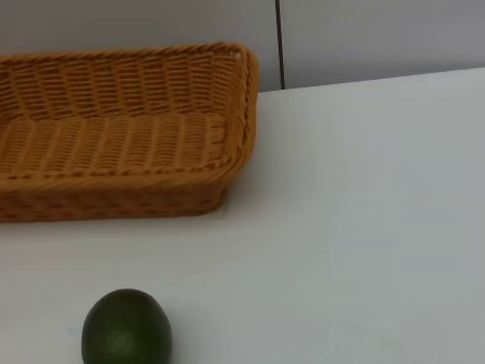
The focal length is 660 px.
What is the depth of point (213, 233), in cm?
53.7
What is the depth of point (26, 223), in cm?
56.6
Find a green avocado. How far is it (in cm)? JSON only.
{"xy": [127, 341], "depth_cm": 40.8}
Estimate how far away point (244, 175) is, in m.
0.583
